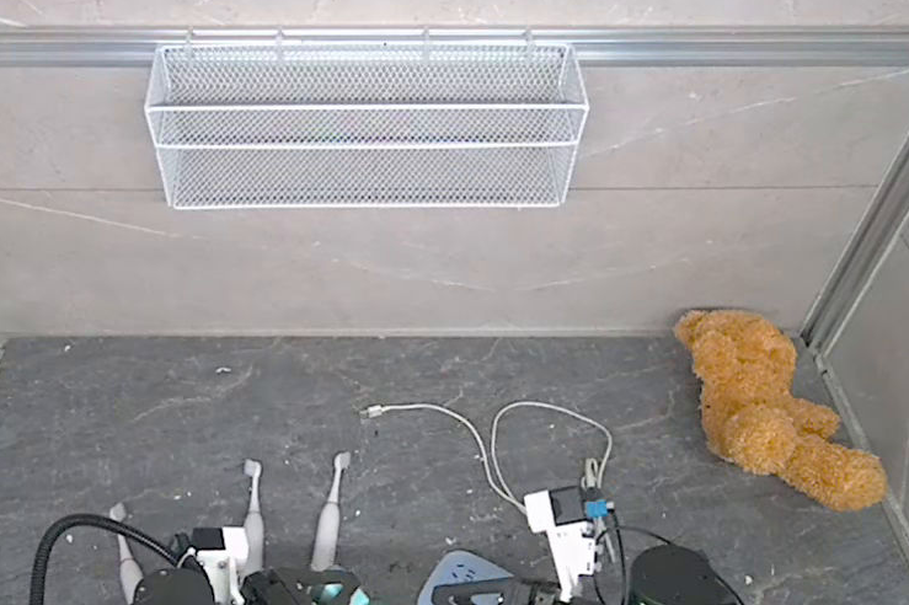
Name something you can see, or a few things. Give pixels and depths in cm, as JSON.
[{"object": "white wire mesh basket", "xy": [220, 101], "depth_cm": 93.9}, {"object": "brown teddy bear", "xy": [746, 367], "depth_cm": 108.5}]
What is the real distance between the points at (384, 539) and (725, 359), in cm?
45.1
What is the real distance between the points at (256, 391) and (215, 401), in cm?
5.5
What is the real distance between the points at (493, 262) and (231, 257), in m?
0.345
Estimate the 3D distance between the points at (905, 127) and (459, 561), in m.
0.714
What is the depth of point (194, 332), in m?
1.249
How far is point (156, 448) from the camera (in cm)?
111.8
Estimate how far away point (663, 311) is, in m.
1.235
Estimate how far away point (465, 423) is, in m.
1.131
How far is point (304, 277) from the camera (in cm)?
118.9
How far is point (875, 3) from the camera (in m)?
0.921
